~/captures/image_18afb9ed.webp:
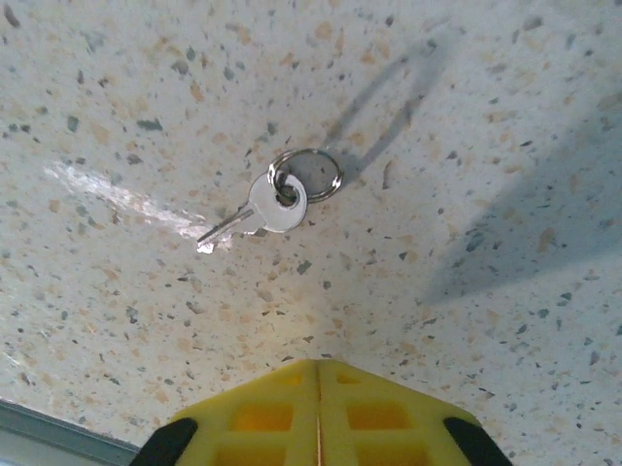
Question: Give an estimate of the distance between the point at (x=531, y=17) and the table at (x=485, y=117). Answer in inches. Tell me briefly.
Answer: ~0.8 inches

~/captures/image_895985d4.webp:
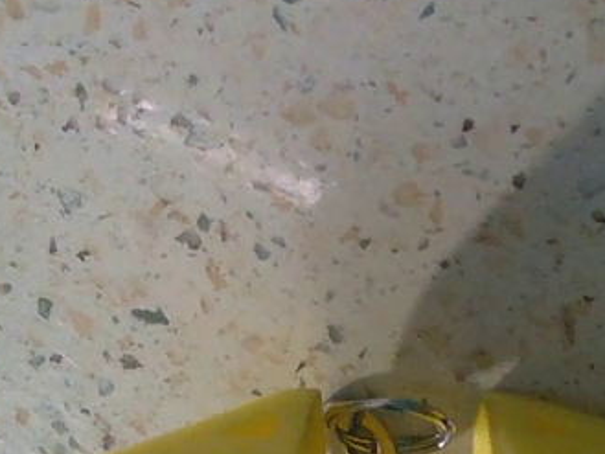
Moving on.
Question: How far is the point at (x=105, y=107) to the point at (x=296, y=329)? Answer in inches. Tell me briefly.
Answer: They're about 1.5 inches apart.

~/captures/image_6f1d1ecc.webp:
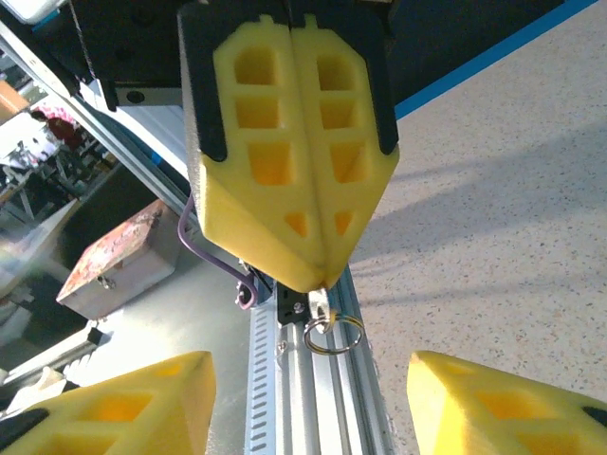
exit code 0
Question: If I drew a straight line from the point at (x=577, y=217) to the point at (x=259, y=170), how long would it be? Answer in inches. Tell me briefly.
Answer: It comes to 14.8 inches.

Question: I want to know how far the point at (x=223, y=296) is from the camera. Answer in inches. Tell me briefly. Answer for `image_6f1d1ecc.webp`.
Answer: The camera is 23.5 inches from the point at (x=223, y=296).

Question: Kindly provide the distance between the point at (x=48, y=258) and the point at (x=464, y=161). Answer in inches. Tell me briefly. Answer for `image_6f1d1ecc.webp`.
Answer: About 88.0 inches apart.

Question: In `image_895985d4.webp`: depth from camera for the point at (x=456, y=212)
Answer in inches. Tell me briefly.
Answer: Looks like 3.3 inches.

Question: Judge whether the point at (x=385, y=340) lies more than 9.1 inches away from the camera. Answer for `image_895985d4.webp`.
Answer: No.

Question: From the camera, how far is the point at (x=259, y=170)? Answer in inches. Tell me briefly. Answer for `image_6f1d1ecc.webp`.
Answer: Depth: 3.6 inches.

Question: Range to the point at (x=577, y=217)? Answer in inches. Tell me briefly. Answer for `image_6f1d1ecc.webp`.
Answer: About 13.8 inches from the camera.

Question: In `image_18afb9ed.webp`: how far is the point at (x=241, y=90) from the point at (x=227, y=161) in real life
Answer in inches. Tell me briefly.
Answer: Around 0.6 inches, point to point.

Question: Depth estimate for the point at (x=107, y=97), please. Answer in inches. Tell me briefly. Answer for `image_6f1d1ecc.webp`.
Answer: The point at (x=107, y=97) sits about 5.1 inches away.

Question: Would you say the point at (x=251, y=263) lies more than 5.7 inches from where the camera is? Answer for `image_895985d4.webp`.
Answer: No.

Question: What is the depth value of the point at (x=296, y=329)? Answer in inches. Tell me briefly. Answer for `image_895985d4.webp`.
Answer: Somewhere near 3.8 inches.

